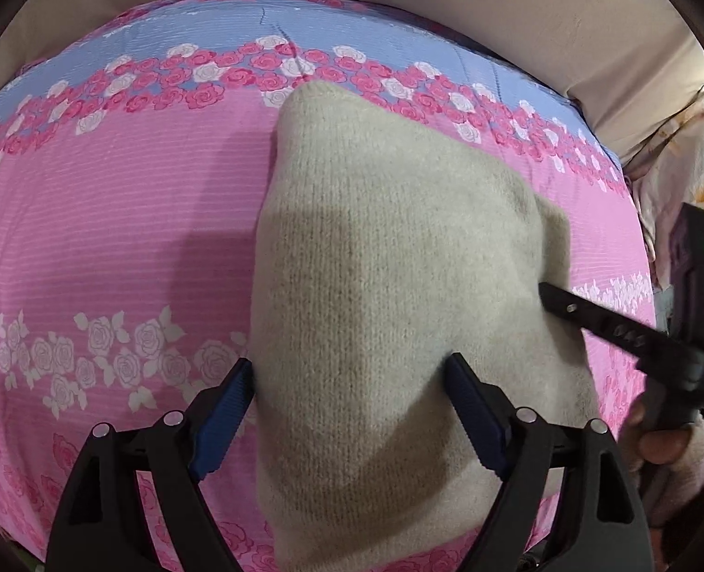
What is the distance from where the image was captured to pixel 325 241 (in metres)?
0.11

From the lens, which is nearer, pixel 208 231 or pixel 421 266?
pixel 421 266

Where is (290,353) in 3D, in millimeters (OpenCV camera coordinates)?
(-22, 24, 98)

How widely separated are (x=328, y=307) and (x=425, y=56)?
377 millimetres

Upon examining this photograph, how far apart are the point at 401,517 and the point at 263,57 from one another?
36.1 cm

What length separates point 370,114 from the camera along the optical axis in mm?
142

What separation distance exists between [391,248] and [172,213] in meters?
0.13

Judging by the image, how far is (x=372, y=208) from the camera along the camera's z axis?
11.5cm

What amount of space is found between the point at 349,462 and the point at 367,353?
0.04 meters

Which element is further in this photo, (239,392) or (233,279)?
(233,279)

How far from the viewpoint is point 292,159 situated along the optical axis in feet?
0.39

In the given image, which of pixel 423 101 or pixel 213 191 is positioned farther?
pixel 423 101

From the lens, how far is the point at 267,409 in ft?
0.32

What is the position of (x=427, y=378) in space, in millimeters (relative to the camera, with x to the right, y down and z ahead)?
(31, 38, 108)

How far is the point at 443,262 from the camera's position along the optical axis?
12.5 centimetres

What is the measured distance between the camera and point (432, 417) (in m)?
0.10

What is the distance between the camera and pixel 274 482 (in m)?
0.09

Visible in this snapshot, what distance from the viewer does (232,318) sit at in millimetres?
143

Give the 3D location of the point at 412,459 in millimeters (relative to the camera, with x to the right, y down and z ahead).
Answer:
(25, 70, 96)

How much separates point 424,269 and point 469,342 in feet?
0.14

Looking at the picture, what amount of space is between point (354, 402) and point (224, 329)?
0.281 ft

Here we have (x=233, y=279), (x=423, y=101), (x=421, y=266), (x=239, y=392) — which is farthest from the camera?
(x=423, y=101)

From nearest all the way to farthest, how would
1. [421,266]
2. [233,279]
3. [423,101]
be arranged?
[421,266] < [233,279] < [423,101]
